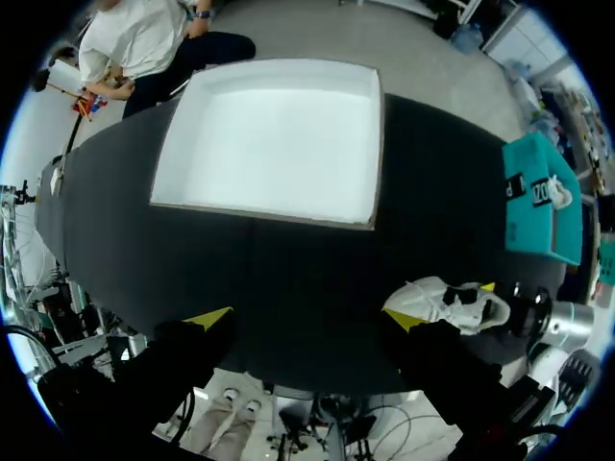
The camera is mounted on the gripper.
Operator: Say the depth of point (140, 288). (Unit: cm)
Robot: 40.0
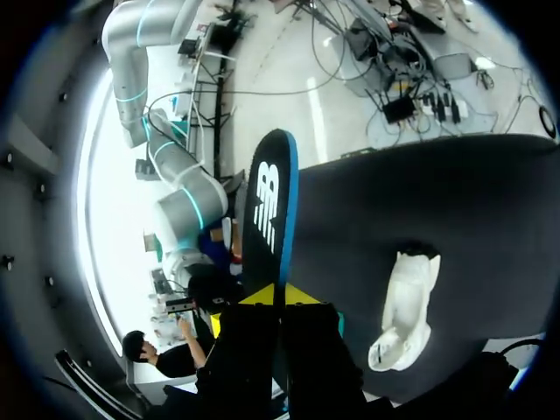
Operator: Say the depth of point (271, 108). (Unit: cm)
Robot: 187.4
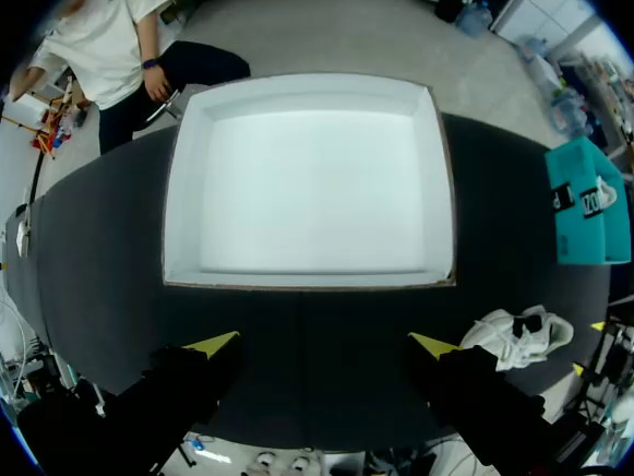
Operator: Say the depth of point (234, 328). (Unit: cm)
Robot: 34.7
